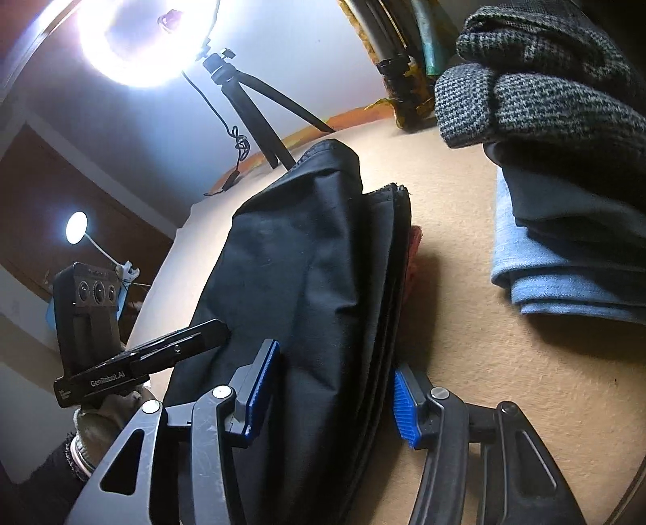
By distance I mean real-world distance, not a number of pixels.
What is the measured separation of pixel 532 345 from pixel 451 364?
0.040 m

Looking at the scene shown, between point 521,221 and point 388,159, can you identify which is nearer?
point 521,221

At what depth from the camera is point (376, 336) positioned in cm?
9.1

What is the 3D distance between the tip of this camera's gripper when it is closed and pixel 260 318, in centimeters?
4.1

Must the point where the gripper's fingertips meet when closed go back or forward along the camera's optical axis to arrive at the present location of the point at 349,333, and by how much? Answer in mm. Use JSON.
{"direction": "back", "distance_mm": 38}

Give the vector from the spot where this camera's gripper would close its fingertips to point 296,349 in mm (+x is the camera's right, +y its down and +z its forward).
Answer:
(-13, -8, -25)

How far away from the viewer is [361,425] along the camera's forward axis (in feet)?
0.281

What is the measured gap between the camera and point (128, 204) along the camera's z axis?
1337mm

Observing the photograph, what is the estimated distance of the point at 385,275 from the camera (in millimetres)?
96

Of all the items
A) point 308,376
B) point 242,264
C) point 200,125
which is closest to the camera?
point 308,376

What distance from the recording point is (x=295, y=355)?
0.340ft

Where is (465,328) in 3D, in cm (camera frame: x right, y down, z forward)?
(6.5, 2.1, 10.3)

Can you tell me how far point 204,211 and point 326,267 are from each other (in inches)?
21.18

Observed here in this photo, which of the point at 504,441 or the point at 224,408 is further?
the point at 224,408

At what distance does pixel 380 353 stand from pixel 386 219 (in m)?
0.056

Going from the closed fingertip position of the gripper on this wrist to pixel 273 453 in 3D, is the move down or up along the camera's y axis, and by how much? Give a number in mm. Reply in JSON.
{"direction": "down", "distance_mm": 36}

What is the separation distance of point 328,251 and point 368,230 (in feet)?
0.065

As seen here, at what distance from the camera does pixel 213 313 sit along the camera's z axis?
0.173 meters

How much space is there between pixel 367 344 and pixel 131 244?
1978 mm

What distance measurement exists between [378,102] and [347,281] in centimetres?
19.9

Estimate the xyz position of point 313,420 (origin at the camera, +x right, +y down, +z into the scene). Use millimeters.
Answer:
(-4, 51, 84)

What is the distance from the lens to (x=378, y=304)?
94 mm

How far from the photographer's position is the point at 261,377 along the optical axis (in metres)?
0.088

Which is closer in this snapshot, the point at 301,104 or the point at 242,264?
the point at 242,264

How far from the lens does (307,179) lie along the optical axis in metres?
0.131

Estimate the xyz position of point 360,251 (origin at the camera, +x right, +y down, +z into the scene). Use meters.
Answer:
(0.015, -0.013, 0.103)

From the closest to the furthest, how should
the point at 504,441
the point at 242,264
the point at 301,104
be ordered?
1. the point at 504,441
2. the point at 242,264
3. the point at 301,104
